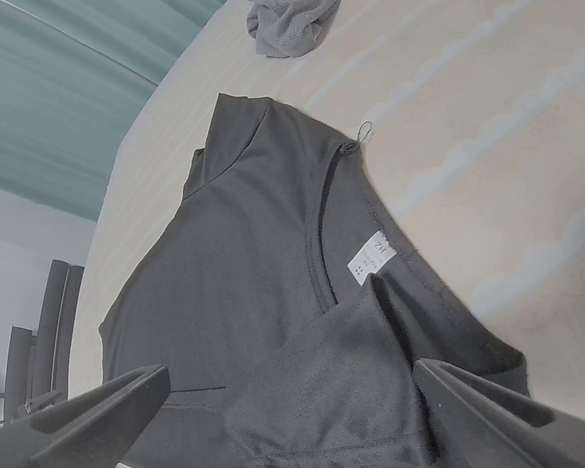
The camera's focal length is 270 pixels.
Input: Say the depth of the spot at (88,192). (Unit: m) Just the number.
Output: 2.162
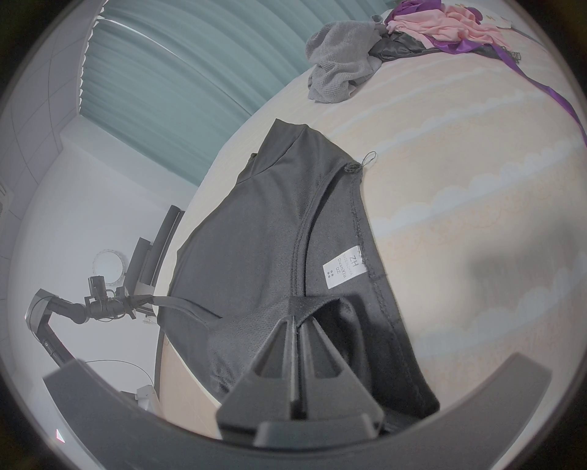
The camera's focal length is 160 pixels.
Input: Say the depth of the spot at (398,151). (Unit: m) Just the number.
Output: 0.112
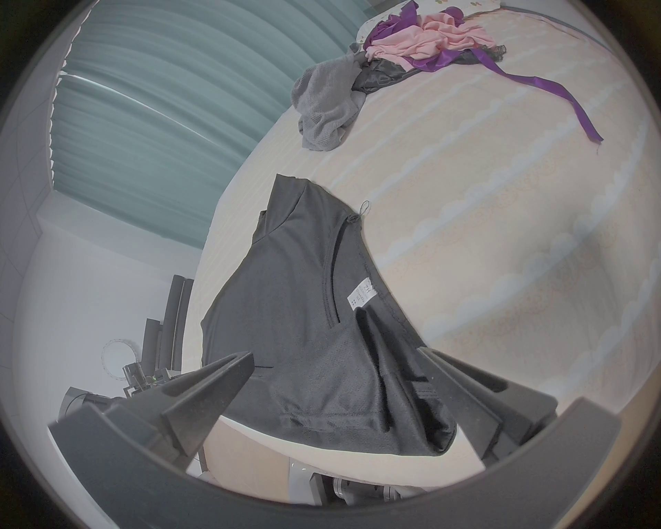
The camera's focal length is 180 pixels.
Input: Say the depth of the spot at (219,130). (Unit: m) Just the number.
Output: 1.154
